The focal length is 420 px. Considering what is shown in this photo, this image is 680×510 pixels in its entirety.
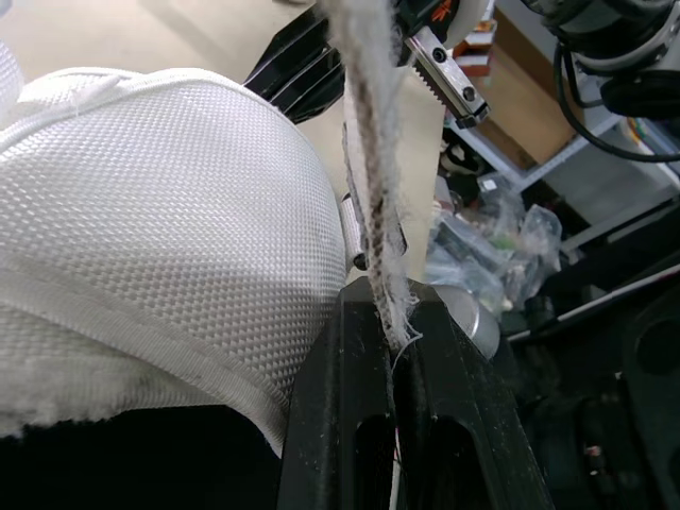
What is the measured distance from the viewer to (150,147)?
3.29 inches

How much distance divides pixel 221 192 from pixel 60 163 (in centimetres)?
2.8

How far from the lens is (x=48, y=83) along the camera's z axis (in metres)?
0.091

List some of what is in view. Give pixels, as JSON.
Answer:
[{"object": "strap", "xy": [368, 158]}]

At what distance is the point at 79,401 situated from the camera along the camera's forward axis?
6.3 cm

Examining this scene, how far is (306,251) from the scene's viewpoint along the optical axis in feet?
0.309

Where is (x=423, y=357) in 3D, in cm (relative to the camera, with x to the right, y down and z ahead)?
(1.2, 1.5, 6.2)

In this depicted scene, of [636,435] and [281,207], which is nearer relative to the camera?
[281,207]

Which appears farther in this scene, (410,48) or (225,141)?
(410,48)

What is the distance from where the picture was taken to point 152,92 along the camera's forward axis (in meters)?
0.096

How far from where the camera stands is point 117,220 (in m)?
0.069

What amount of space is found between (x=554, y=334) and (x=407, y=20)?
45.4 centimetres

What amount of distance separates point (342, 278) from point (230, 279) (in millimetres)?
38

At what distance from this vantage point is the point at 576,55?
0.278 m

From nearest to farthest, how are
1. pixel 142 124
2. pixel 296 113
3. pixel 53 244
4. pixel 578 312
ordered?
pixel 53 244, pixel 142 124, pixel 296 113, pixel 578 312

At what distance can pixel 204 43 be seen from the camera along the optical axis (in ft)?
0.690

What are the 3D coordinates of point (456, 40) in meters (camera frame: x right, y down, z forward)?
(0.057, -0.106, 0.205)

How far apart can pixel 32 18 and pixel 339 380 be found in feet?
0.683
